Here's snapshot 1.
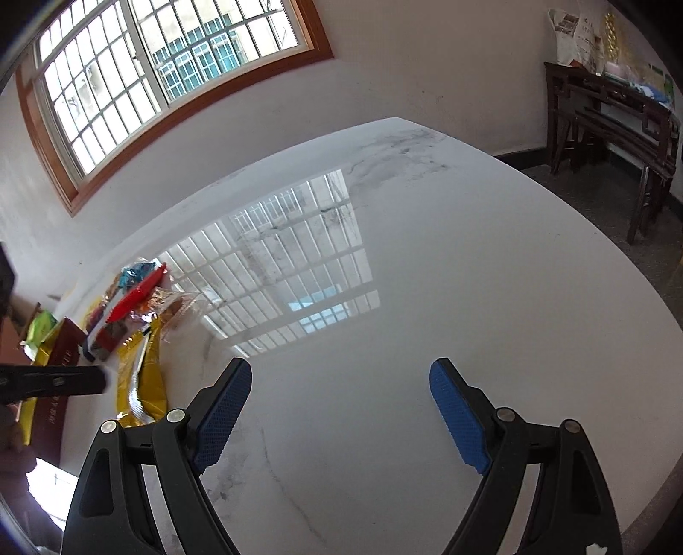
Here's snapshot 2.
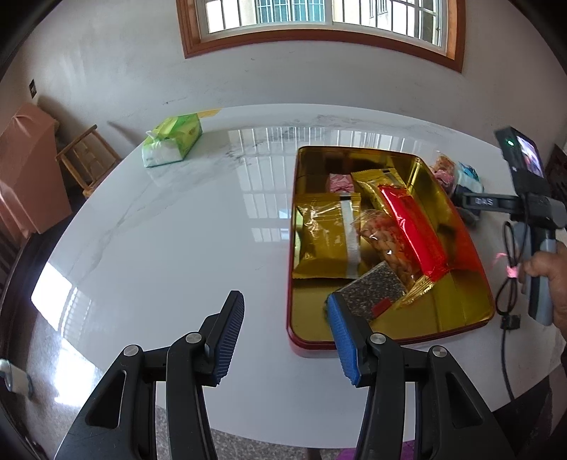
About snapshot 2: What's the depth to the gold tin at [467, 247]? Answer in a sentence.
The gold tin at [467, 247] sits 15.7 cm from the camera.
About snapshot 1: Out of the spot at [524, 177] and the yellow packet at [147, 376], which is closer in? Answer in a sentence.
Looking at the spot at [524, 177] and the yellow packet at [147, 376], what sits nearer the lens is the yellow packet at [147, 376].
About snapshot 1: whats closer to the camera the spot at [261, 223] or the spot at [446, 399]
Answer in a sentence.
Between the spot at [446, 399] and the spot at [261, 223], the nearer to the camera turns out to be the spot at [446, 399].
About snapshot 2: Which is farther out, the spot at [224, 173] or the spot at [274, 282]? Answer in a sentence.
In terms of distance to the camera, between the spot at [224, 173] and the spot at [274, 282] the larger belongs to the spot at [224, 173].
